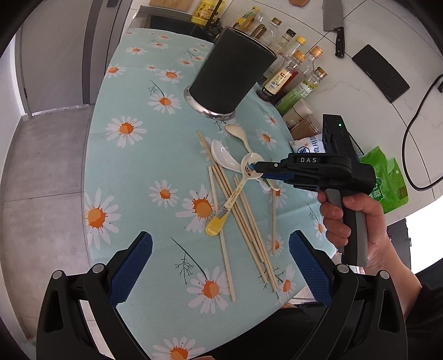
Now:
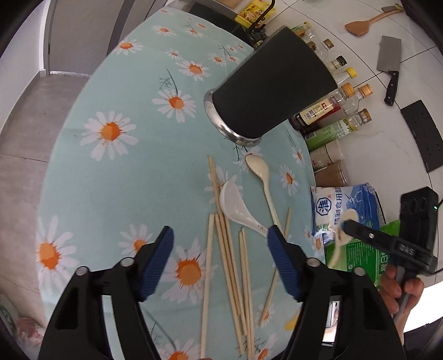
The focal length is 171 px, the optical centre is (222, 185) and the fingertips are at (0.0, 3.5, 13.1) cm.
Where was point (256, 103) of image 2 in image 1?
[220, 87]
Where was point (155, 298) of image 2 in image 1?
[181, 230]
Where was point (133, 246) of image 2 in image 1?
[160, 195]
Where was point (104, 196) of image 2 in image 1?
[133, 167]
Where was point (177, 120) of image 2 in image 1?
[169, 112]
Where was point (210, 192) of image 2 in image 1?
[204, 153]
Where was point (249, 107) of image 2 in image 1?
[216, 91]
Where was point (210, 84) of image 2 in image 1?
[185, 83]
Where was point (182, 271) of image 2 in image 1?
[197, 208]
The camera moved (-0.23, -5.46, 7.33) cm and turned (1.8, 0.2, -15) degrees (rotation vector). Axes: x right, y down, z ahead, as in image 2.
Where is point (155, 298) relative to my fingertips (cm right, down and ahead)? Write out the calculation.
In image 1: (181, 230)
Lens distortion: too large to triangulate
Estimated depth ≈ 12.0 cm
Right of the camera ≈ -6.0 cm
Down from the camera ≈ 10.1 cm
Offset = (right, down, depth) - fingertips = (-6.0, 10.1, 12.0) - (0.0, 3.5, 13.1) = (-6.0, 6.6, -1.1) cm
If I closed now, would that point be between the fingertips? no
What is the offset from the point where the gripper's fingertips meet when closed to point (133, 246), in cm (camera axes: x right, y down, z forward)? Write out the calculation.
In image 1: (160, 195)
Lens distortion: too large to triangulate
Estimated depth ≈ 12.7 cm
Right of the camera ≈ -7.7 cm
Down from the camera ≈ 5.3 cm
Offset = (right, down, depth) - fingertips = (-7.7, 5.3, 12.7) - (0.0, 3.5, 13.1) = (-7.7, 1.8, -0.4) cm
If I closed now, would that point be between the fingertips? no
